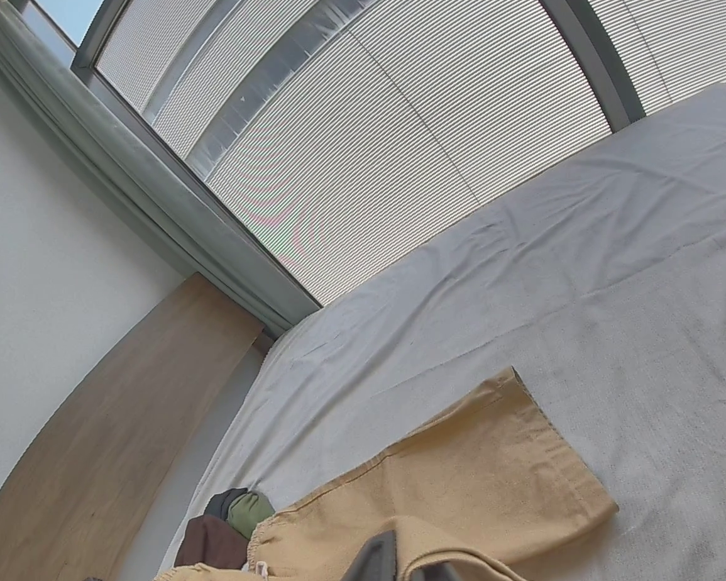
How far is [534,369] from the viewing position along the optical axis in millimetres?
360

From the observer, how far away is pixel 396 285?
94.9 centimetres

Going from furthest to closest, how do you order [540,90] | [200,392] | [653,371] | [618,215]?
1. [200,392]
2. [540,90]
3. [618,215]
4. [653,371]

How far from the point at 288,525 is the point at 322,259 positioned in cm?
105.8

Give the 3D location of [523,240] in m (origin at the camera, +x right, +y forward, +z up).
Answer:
(0.331, 0.640, 0.115)

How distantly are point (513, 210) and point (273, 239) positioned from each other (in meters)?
0.934

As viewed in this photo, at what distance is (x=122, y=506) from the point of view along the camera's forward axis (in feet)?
2.237

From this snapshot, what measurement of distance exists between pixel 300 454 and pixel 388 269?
0.721 metres

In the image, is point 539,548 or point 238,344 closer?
point 539,548

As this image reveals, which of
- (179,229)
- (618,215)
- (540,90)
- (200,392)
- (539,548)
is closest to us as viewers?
(539,548)

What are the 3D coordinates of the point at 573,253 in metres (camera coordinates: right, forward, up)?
(0.348, 0.487, 0.075)

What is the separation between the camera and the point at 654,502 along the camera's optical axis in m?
0.155

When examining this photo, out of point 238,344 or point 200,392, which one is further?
point 238,344

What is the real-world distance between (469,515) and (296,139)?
48.48 inches

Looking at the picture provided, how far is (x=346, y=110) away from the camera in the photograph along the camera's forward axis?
3.546ft

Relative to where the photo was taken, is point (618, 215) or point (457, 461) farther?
point (618, 215)

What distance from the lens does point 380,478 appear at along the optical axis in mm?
373

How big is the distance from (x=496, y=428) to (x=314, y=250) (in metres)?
1.129

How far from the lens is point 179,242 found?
50.60 inches

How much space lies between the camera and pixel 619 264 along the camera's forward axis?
39.0 cm

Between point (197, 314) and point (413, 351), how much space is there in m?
1.028

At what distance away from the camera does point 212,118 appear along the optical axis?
1.188m

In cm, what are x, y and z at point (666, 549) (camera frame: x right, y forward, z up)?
(21.6, 12.1, -17.1)
